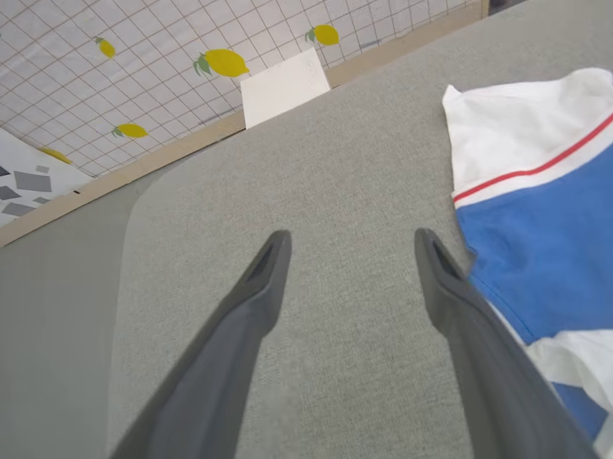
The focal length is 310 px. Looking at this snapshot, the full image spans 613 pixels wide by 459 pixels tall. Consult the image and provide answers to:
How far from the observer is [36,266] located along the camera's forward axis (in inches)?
47.11

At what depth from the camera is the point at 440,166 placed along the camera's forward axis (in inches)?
10.29

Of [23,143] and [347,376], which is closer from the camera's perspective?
[347,376]

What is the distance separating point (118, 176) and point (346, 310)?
3.554ft

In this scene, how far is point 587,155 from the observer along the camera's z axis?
0.209m

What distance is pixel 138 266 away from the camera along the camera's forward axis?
15.44 inches

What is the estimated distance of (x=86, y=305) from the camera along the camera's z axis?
98.8 centimetres

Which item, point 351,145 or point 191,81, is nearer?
point 351,145

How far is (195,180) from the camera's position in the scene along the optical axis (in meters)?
0.407

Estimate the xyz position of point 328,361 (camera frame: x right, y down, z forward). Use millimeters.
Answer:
(16, 100, 238)

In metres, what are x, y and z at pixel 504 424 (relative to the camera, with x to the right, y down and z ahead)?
(0.037, 0.037, 0.055)

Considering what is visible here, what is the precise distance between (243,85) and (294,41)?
176 mm

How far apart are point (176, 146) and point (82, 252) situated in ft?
1.604

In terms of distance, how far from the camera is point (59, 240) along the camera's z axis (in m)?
1.197

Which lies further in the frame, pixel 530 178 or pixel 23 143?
pixel 23 143

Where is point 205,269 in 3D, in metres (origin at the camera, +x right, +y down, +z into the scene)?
(-0.102, 0.040, 0.331)

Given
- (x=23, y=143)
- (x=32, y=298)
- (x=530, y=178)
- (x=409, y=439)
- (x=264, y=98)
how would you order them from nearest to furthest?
(x=409, y=439), (x=530, y=178), (x=264, y=98), (x=23, y=143), (x=32, y=298)

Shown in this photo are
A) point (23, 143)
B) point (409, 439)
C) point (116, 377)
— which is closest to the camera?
point (409, 439)

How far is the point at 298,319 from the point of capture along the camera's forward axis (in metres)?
0.261

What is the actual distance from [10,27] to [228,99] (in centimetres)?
46.4

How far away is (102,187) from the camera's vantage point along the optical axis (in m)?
1.108

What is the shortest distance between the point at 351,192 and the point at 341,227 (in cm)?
3.6

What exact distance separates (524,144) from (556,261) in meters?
0.099
